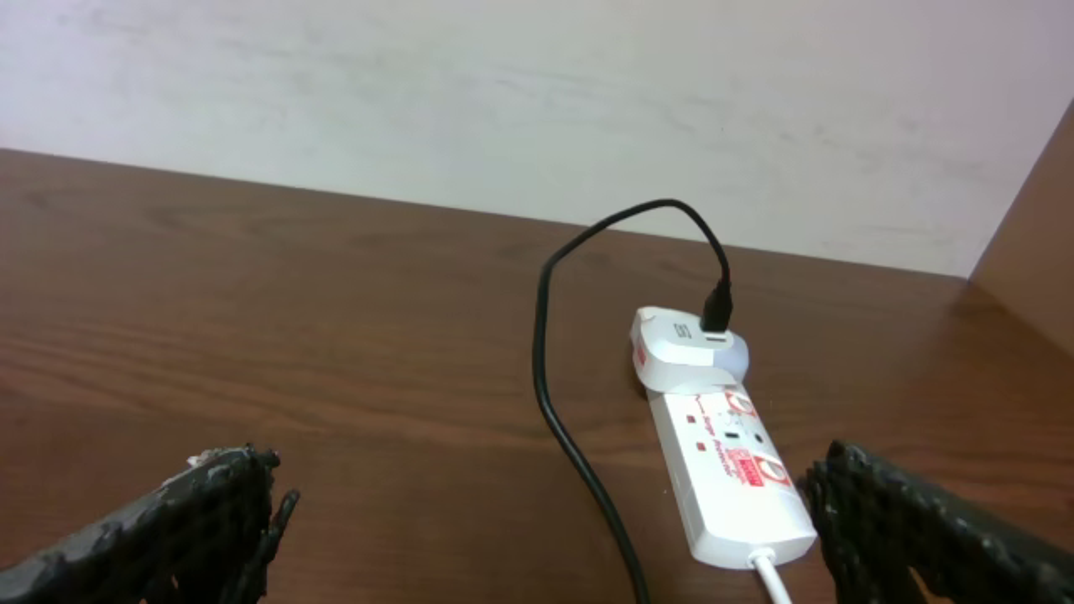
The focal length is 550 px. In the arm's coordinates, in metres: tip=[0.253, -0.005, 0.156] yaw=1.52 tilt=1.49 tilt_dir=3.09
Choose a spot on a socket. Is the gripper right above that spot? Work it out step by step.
Socket: at (730, 470)
Spot straight below the gripper: below the picture
Offset right in the picture ≈ 0.120 m
Offset up in the picture ≈ 0.143 m
Picture right, in the arm's axes = (cos(yaw), sin(yaw)) = (cos(1.52), sin(1.52)) = (0.051, 0.999)
Picture up, in the arm's axes = (-sin(yaw), cos(yaw)) = (-0.999, 0.051)
Move = offset right × picture right + offset up × picture up = 0.120 × (0.051, 0.999) + 0.143 × (-0.999, 0.051) = (-0.137, 0.127) m
New position = tip + move = (0.253, -0.005) + (-0.137, 0.127) = (0.116, 0.122) m
Length of the move = √((-0.137)² + 0.127²) = 0.187 m
Lined up (within 0.02 m)? 0.187 ≥ 0.02, so no
